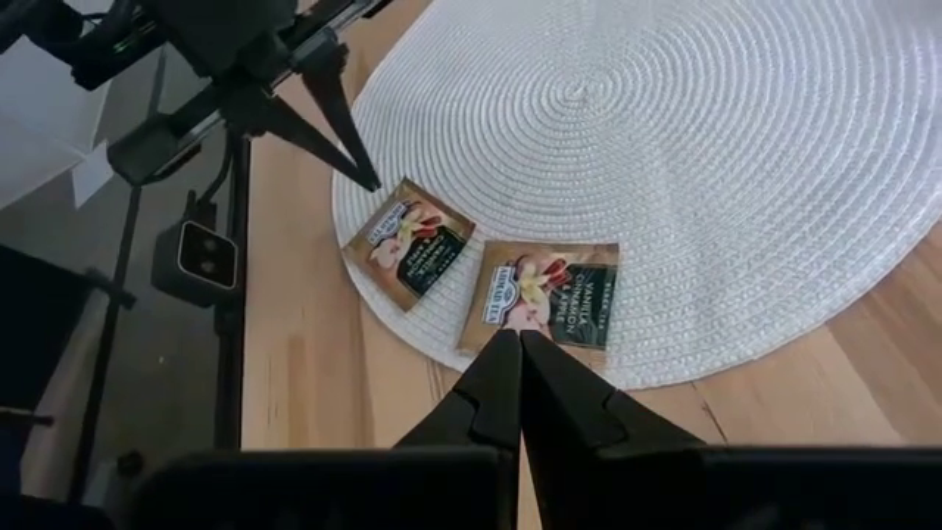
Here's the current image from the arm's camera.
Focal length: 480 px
[request] In the wrist camera's frame, what's the left/right, up/down and forward/back translation from the orange tea packet at (409, 240) to the logo at (502, 292)? (in cm)
[reply] 5.4 to the right / 2.9 down / 3.8 back
[request] Is the orange tea packet small enough across to fit between gripper fingers set to 10 centimeters? Reply YES or NO.
[reply] YES
